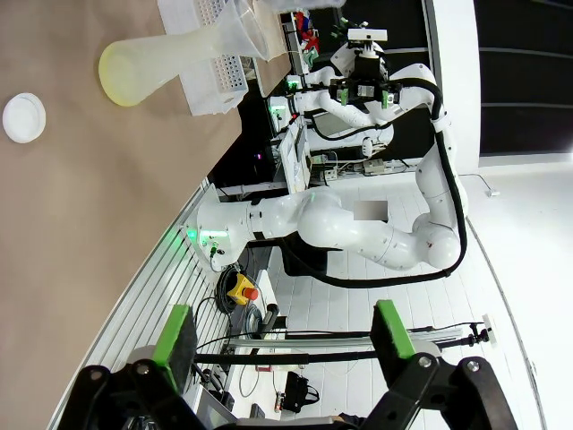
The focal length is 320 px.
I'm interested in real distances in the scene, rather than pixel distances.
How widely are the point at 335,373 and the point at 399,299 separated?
101.2 centimetres

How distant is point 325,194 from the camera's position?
2.719ft

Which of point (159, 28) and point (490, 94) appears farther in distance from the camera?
point (490, 94)

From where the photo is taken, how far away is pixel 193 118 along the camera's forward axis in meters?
0.644

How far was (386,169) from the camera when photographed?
512.6 centimetres

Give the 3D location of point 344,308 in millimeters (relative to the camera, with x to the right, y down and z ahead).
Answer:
(596, 887, 3172)

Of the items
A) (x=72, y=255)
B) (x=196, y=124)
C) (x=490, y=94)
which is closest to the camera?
(x=72, y=255)

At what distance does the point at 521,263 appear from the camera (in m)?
2.844

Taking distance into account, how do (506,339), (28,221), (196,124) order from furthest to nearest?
(506,339) > (196,124) > (28,221)

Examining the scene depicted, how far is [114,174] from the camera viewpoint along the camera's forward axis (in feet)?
1.303

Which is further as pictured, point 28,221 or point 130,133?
point 130,133

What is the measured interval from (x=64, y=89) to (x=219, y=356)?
23.35 inches

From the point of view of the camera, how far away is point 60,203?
301 mm

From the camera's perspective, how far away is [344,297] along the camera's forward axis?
3.284 metres

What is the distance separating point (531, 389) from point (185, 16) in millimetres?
3098

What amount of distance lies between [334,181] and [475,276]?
2892mm

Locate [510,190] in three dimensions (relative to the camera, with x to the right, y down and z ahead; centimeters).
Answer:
(322.8, -44.1, 384.4)

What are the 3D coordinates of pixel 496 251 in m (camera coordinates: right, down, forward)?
(2.380, 0.340, 3.108)

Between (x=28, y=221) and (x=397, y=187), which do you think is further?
(x=397, y=187)

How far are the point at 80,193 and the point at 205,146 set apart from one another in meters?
0.385

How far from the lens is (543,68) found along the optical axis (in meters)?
3.652

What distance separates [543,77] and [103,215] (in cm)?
611.6

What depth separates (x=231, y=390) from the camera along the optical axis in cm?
87.9
